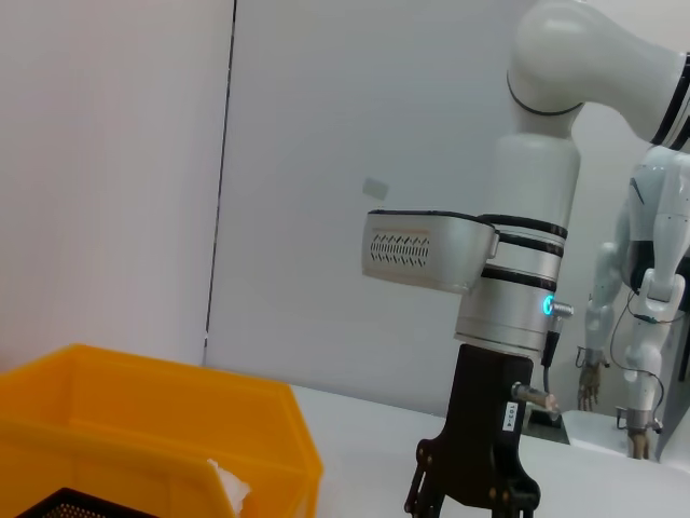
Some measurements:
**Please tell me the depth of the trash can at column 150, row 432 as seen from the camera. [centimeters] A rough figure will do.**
Roughly 50 centimeters

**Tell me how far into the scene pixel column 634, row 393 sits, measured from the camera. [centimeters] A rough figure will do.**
Roughly 179 centimeters

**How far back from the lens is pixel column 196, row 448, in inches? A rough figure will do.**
Roughly 19 inches

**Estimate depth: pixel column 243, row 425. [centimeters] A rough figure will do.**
Roughly 48 centimeters

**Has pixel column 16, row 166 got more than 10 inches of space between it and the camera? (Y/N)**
Y

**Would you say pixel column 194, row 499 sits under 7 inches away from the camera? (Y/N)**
N

